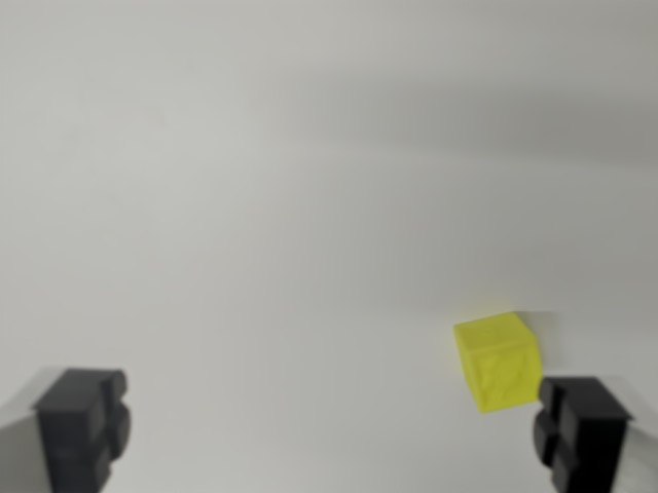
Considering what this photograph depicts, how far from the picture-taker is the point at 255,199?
1.404ft

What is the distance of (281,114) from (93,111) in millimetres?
148

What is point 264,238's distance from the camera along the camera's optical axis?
1.431 feet

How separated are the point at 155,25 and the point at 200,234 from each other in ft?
0.537

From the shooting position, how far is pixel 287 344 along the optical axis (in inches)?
18.11

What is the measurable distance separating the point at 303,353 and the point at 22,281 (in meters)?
0.249

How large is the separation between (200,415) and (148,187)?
0.695 feet

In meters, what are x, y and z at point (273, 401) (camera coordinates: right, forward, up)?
(-0.058, 0.475, -0.139)

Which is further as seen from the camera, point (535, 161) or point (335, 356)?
point (335, 356)

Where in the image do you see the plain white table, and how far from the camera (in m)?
[308, 205], 0.429 m

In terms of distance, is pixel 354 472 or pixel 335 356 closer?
pixel 335 356

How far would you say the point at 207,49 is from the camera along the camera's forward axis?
0.399 metres

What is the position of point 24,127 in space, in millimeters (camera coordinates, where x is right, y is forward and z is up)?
(-248, 416, 96)

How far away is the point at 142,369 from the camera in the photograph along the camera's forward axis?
0.468m

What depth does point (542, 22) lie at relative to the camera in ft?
1.286

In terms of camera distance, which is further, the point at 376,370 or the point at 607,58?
the point at 376,370

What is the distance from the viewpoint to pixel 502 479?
49.4 centimetres

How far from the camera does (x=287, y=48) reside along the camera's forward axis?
0.398 metres
